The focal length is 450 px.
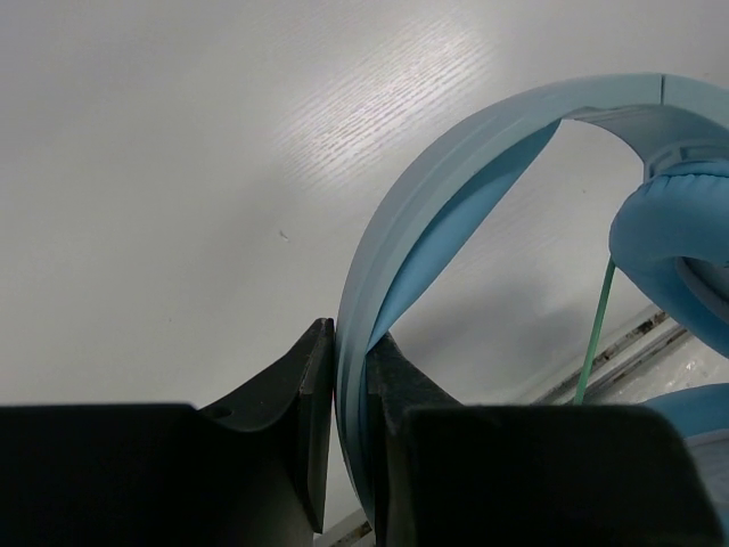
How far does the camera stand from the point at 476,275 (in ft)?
1.02

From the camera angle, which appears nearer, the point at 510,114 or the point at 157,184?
the point at 510,114

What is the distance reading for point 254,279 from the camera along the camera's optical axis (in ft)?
1.02

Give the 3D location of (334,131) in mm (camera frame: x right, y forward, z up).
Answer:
(-23, 312, 104)

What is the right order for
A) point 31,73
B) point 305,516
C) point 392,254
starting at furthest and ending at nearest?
point 31,73 → point 392,254 → point 305,516

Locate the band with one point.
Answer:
[456, 171]

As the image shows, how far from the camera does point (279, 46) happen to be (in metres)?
0.31

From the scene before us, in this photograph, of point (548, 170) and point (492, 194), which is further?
point (548, 170)

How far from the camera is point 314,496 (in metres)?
0.09

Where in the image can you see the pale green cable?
(595, 331)

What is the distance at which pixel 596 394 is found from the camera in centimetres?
31.1

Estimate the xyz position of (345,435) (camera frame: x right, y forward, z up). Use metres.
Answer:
(-0.006, 0.116, -0.041)

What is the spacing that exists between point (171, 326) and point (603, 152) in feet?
1.07

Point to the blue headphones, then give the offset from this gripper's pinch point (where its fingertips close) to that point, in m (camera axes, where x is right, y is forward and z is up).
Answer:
[672,228], offset (0.105, -0.006, 0.033)

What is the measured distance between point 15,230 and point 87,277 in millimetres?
60

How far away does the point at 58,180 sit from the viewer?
1.014 feet

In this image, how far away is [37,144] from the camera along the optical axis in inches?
12.17

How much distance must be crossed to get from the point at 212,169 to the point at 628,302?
0.31m

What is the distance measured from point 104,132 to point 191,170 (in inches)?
2.66

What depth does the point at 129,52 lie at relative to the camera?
12.22 inches
